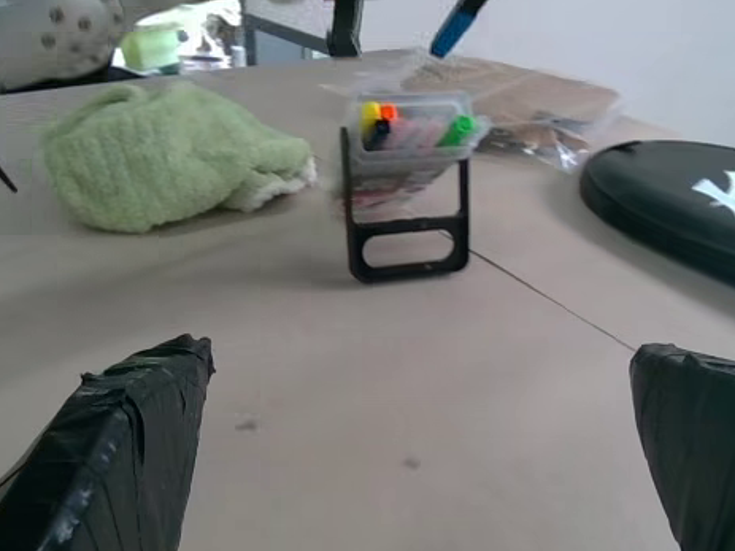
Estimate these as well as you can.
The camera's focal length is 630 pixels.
**Could you estimate how much farther the point at 546,181 is from the camera than the point at 129,242? Use a full sentence.**
Relative to the camera, the point at 546,181 is deeper than the point at 129,242 by 103 millimetres.

**Could you estimate how much farther the point at 226,232 is from the camera than the pen holder at pixel 404,183? Use a full sentence.**
Relative to the camera, the point at 226,232 is deeper than the pen holder at pixel 404,183 by 55 millimetres.

**Could you estimate how much farther the point at 465,265 is from the camera than the point at 116,32? Use a full sentence.**
Relative to the camera, the point at 465,265 is deeper than the point at 116,32 by 102 millimetres.

**Estimate the true distance between the pen holder at pixel 404,183 and the point at 129,242. Use a full sentence.**
The pen holder at pixel 404,183 and the point at 129,242 sit about 173 millimetres from each other.

**What's the depth to the point at 265,315? Use a full sentence.**
The point at 265,315 sits 326 millimetres from the camera.

**Between the point at 546,181 and the point at 116,32, what's the distance? Use a full sentence.**
The vector from the point at 546,181 to the point at 116,32 has a length of 329 millimetres.

**What distance separates the point at 473,331 from the camera? Use a full sentence.**
The camera sees the point at 473,331 at a depth of 320 millimetres.

